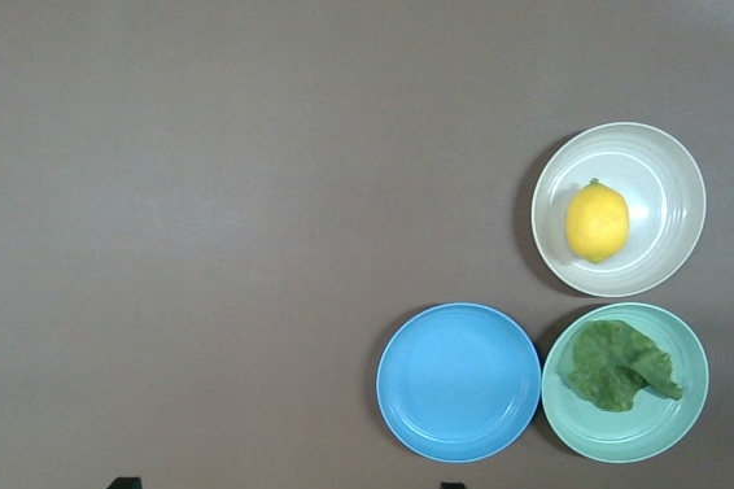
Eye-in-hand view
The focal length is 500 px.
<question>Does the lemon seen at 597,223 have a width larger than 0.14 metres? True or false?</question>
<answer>false</answer>
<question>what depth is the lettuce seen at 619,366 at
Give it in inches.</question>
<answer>The camera is 24.0 inches from the lettuce seen at 619,366.</answer>
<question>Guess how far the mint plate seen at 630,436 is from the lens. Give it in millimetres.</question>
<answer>Looks like 621 millimetres.</answer>
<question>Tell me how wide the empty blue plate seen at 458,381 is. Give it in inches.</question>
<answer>7.7 inches or so.</answer>
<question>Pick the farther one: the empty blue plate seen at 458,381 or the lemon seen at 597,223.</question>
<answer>The more distant is the empty blue plate.</answer>
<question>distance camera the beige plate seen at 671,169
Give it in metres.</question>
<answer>0.571 metres, roughly.</answer>
